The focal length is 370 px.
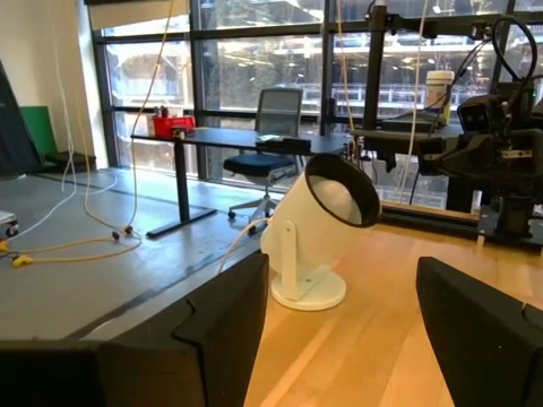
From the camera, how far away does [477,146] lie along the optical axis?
1.582 feet

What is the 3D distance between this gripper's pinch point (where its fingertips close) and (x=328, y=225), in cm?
29.8

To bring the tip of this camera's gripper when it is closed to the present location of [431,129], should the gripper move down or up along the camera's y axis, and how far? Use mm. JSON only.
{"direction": "up", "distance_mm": 266}

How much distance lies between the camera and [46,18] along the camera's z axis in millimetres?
4501

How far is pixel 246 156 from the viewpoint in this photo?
3.03 meters

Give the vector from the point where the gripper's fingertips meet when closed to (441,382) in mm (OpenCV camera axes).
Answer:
(145, 155, 231)

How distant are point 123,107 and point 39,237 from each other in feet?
7.42

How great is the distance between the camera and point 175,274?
92.62 inches

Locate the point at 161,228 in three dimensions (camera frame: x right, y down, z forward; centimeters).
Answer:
(-87.6, 20.5, 303.6)

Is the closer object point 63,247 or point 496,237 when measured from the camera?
point 496,237

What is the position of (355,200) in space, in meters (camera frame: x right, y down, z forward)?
(0.109, -0.004, 0.464)

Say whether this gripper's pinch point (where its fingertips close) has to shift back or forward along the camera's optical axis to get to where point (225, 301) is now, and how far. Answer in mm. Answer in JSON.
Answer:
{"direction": "back", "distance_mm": 33}

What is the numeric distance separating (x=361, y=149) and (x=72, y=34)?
4518 millimetres

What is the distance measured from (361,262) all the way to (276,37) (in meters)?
3.43

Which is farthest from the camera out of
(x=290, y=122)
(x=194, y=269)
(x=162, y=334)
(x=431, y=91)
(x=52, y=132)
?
(x=52, y=132)

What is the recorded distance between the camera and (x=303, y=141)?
2.11 m

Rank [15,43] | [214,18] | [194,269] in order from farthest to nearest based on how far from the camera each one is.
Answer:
[15,43] > [214,18] > [194,269]

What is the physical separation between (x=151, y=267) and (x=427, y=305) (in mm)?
2533

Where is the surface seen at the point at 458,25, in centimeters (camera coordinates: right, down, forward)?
(60.3, -57.5, 112.3)

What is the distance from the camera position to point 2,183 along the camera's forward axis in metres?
4.47

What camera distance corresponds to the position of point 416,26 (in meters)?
1.16

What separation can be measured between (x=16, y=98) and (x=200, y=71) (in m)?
2.35

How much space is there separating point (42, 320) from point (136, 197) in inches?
82.41

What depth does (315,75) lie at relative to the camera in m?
3.48

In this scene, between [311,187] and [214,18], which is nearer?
[311,187]

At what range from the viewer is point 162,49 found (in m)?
4.11
